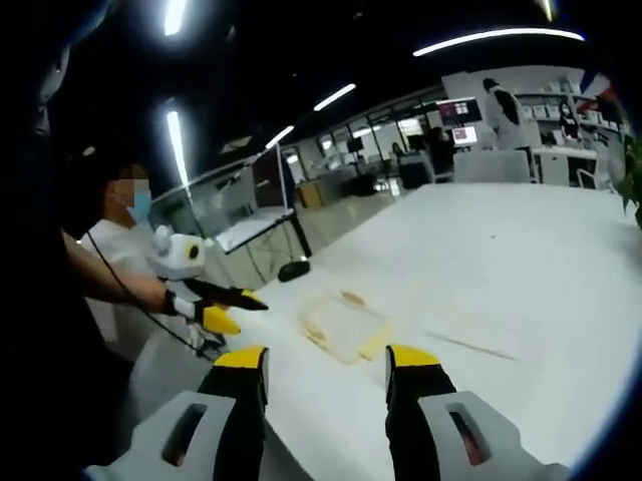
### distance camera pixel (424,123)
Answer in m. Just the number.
4.358

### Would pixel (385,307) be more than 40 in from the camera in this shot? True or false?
False.

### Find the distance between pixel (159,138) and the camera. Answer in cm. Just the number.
258.8

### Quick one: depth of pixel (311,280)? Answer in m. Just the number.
0.552

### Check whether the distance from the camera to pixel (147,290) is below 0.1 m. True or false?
False.

